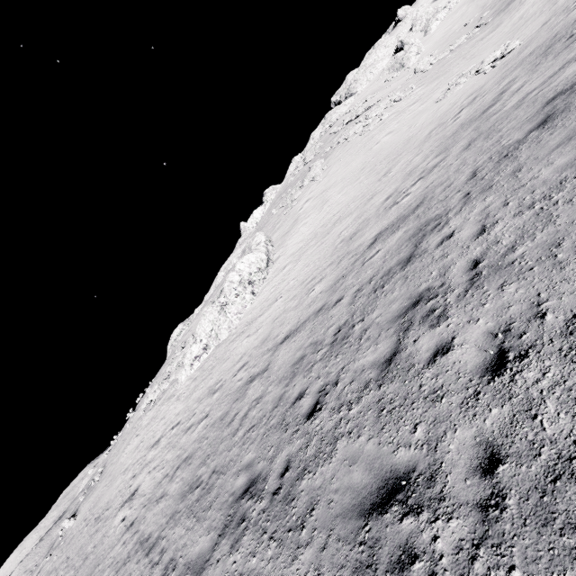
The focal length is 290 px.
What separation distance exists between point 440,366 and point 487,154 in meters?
9.43

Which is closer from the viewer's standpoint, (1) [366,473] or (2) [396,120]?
(1) [366,473]

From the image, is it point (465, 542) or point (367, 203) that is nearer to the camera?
point (465, 542)

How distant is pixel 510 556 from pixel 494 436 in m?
1.10

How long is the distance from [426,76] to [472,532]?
39.2m

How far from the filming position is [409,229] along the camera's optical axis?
1046cm

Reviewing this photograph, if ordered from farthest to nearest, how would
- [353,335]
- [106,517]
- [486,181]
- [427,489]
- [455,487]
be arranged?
[106,517] > [486,181] > [353,335] > [427,489] > [455,487]

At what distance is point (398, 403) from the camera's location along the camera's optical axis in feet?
15.8

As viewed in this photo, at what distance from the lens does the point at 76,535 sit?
17.3 metres

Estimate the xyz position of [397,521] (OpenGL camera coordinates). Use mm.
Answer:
(1301, -2780, -3428)

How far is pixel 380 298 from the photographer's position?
8.30 m

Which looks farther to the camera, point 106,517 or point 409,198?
point 106,517

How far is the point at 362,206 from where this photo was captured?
59.0ft

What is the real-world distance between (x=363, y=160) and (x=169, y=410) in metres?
24.9

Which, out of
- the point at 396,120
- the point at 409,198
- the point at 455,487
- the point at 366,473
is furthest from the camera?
the point at 396,120

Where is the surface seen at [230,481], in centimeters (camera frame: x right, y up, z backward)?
(-150, -507, -754)

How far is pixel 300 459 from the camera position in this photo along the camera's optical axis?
5879mm

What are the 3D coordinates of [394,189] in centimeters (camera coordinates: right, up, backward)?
(589, 545, -1591)

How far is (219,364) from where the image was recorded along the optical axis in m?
17.9

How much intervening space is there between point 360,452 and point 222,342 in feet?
55.3

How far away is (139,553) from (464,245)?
13288mm

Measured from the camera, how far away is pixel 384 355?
6.14 m

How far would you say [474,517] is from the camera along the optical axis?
288 centimetres
